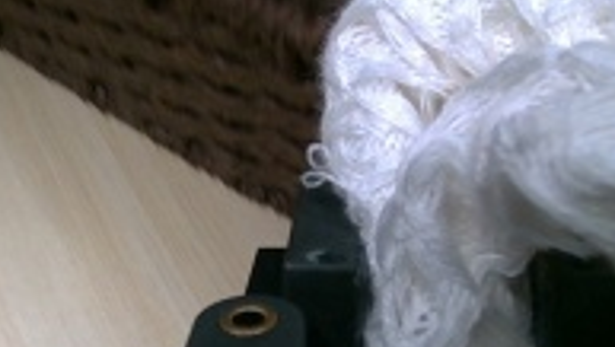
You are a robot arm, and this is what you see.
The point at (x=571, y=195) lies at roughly 0.064 m from the camera.
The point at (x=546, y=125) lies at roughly 0.065 m from the camera.
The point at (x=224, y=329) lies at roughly 0.070 m from the camera.
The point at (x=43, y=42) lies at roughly 0.210 m from the camera.
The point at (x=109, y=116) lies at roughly 0.216 m from the camera.
